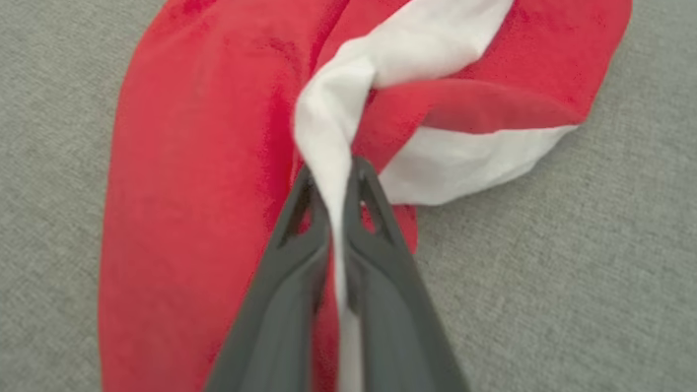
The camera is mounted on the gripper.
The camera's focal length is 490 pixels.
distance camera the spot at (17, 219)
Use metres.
0.16 m.

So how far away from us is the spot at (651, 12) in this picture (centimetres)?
25 cm.

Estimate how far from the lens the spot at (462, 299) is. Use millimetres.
150 mm.

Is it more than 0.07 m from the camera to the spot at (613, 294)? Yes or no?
Yes.

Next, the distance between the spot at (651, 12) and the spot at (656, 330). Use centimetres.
18 cm.

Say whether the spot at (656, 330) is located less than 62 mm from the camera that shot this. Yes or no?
No.

